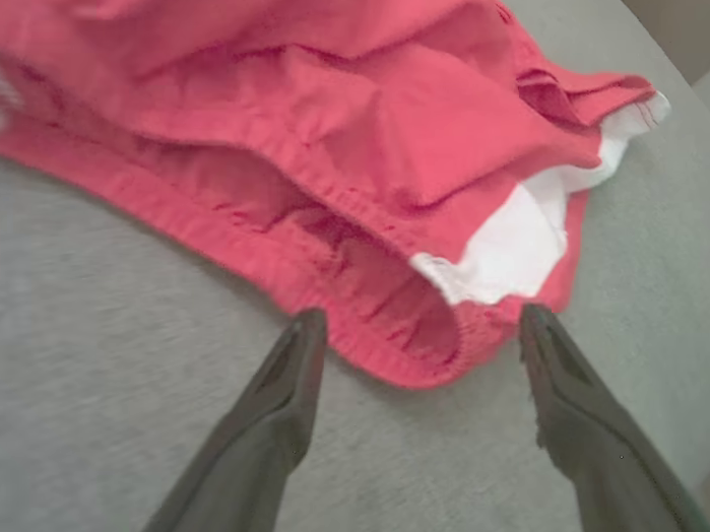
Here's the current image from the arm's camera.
Q: What's the distance from my viewpoint to the point at (471,221)?
Options: 10.5 centimeters | 19.5 centimeters
A: 19.5 centimeters
Q: Compute the norm of the vector from the point at (257,68) to the point at (222,520).
Options: 35.1 centimeters | 16.1 centimeters | 23.7 centimeters
A: 16.1 centimeters
Q: Is the point at (90,111) or is the point at (222,520) the farther one from the camera?
Options: the point at (222,520) | the point at (90,111)
A: the point at (90,111)
Q: Estimate, in the real 3D scene, the distance from the point at (592,293) to the point at (522,514).
Options: 8.2 centimeters | 19.7 centimeters | 5.2 centimeters | 12.7 centimeters
A: 12.7 centimeters
Q: Is the gap between the camera and the point at (257,68) smaller than 8 centimeters?
Options: Yes | No
A: No
Q: How far apart, point to point, are the point at (204,95) and the point at (90,111)?
Options: 2.0 centimeters | 3.4 centimeters | 1.2 centimeters
A: 3.4 centimeters
Q: Depth to the point at (204,95), please.
Options: 17.5 centimeters | 8.0 centimeters | 38.0 centimeters
A: 17.5 centimeters
Q: Tell me: the point at (522,514) or the point at (592,293), which is nearer the camera?
Options: the point at (592,293) | the point at (522,514)
A: the point at (522,514)
